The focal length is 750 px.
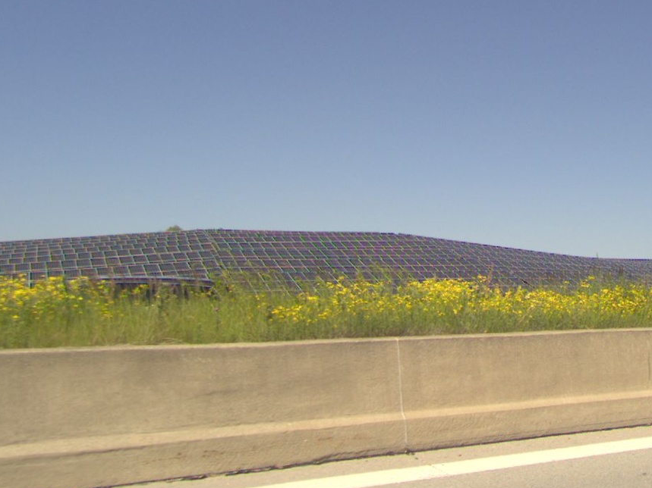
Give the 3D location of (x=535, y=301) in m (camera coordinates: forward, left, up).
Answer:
(7.95, -2.29, -0.60)

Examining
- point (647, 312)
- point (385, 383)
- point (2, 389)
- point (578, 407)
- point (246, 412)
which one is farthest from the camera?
point (647, 312)

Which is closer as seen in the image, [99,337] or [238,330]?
[99,337]

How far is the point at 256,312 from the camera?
706cm

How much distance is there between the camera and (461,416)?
6.24 m

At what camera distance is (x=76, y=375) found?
543 centimetres

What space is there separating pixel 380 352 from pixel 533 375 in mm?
1541

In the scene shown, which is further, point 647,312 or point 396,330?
point 647,312

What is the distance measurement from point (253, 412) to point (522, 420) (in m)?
2.41

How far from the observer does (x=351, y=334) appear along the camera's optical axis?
20.9 feet

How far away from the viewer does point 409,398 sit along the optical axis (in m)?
6.17

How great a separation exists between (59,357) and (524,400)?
3756 millimetres

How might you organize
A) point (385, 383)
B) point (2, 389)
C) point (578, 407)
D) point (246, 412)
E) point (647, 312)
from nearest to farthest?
point (2, 389), point (246, 412), point (385, 383), point (578, 407), point (647, 312)

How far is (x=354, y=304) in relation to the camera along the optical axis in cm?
665

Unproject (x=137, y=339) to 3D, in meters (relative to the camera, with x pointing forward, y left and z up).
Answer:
(5.86, 1.35, -0.68)

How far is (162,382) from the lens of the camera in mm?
5577

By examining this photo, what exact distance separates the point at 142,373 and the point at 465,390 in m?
2.63

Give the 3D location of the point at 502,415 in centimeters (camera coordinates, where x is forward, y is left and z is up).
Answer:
(640, -154, -146)

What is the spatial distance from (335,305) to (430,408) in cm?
157

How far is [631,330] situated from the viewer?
7102 mm

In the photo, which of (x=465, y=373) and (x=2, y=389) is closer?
(x=2, y=389)

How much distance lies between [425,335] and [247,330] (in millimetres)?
1484

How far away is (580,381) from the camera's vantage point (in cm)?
678
